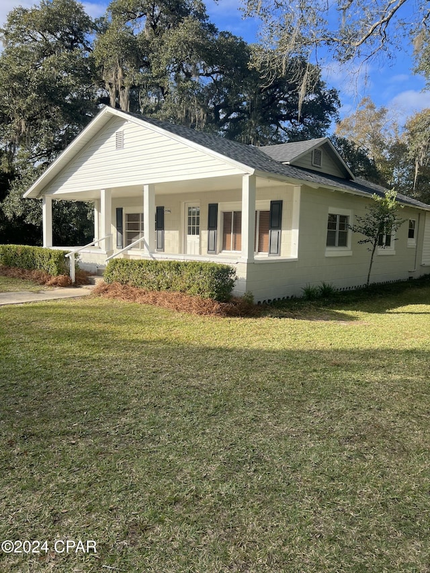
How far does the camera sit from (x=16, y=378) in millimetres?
4215

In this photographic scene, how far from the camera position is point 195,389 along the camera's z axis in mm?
4086

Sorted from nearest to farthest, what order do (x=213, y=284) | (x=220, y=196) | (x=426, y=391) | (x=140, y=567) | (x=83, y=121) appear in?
(x=140, y=567)
(x=426, y=391)
(x=213, y=284)
(x=220, y=196)
(x=83, y=121)

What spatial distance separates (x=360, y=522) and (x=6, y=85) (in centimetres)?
2380

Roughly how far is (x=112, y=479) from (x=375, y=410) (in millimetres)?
2410

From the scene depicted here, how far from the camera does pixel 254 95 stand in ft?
88.7

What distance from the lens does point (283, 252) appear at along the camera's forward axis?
1095 centimetres

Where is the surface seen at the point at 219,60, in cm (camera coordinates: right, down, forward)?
(28, -1442, 2539)

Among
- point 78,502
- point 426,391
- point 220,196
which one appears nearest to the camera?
point 78,502

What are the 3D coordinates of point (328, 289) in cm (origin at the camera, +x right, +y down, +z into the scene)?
(311, 9, 1093)

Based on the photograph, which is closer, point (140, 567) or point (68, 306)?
point (140, 567)

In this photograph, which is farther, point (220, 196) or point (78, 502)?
point (220, 196)

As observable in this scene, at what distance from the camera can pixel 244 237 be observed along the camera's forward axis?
870 cm

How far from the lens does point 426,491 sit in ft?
8.24

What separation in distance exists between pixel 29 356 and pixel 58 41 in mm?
26567

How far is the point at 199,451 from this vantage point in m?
2.90

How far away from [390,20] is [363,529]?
36.8ft

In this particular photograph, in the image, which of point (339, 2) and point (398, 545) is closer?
point (398, 545)

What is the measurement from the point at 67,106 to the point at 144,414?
21.9 m

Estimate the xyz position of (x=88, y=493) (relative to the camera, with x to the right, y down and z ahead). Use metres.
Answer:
(-0.77, 1.25, 2.41)

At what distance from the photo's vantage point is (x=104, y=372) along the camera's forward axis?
450 cm

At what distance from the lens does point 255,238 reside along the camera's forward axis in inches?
476

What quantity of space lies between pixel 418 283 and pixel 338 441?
14.3 metres
